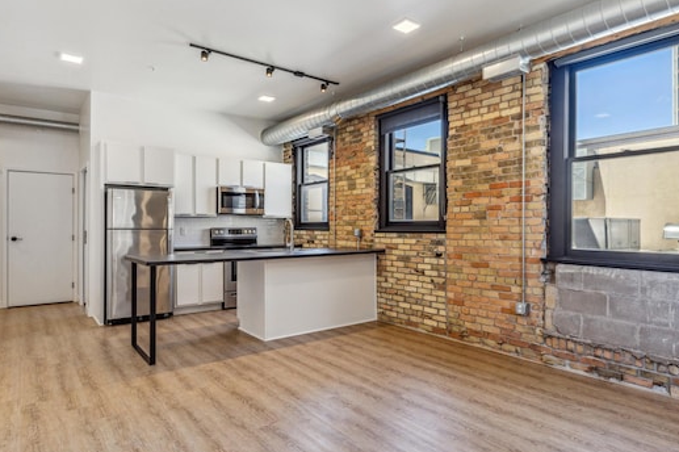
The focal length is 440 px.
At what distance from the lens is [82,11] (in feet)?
11.7

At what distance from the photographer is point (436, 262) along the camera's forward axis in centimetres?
472

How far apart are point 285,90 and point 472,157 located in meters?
2.55

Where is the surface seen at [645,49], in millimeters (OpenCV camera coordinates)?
(2323, -1340, 3205)

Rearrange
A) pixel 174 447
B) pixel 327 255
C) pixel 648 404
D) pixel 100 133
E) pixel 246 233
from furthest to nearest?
pixel 246 233, pixel 100 133, pixel 327 255, pixel 648 404, pixel 174 447

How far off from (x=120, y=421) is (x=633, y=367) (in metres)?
3.56

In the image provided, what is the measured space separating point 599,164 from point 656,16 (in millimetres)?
1147

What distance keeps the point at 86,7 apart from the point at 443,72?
9.70 feet

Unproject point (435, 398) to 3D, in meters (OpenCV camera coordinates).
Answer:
(0.67, 1.20, 3.02)

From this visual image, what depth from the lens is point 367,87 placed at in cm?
541

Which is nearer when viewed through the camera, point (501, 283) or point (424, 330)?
point (501, 283)

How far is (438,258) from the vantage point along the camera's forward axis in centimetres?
470

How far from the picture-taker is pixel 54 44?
4194 mm

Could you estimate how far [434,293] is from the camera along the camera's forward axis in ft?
15.6

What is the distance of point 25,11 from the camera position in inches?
141

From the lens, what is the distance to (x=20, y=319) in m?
5.73

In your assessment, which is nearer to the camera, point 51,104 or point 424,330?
point 424,330

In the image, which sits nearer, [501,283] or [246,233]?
[501,283]

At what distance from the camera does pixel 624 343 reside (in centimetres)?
319

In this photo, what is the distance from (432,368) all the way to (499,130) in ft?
7.39

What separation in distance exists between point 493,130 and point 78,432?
3.94 m

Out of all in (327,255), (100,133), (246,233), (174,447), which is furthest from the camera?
(246,233)

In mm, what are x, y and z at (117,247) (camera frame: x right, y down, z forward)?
(-2700, 264, 5513)
